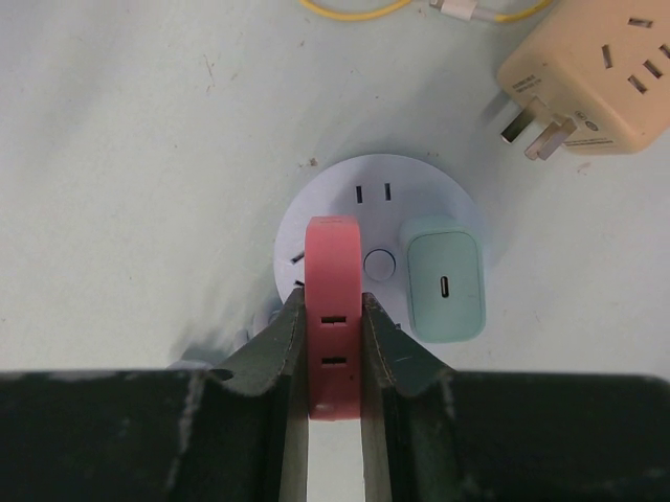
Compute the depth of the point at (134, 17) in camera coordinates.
20.4 centimeters
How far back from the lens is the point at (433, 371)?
7.8 centimeters
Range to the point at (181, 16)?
20.2 centimeters
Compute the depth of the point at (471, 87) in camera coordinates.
19.5 centimeters
